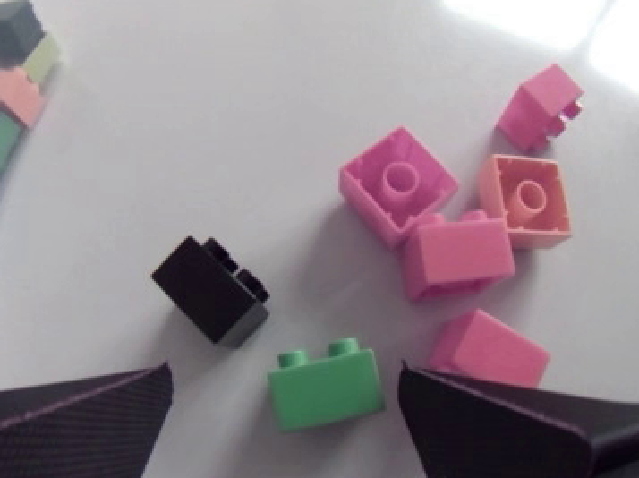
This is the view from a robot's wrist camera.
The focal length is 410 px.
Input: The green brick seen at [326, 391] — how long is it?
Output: 0.031m.
